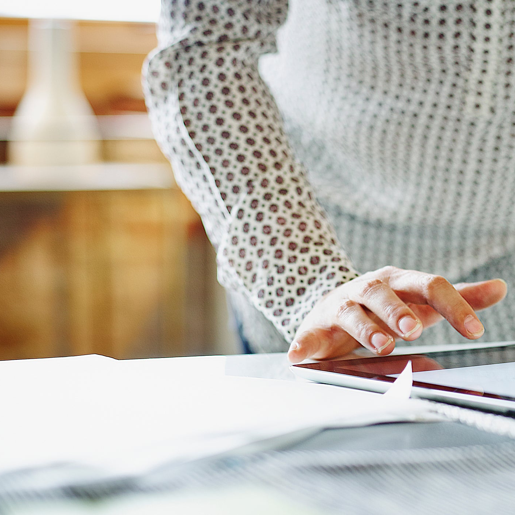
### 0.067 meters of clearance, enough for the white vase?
no

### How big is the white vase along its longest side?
about 0.28 meters

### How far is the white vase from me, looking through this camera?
about 2.52 meters

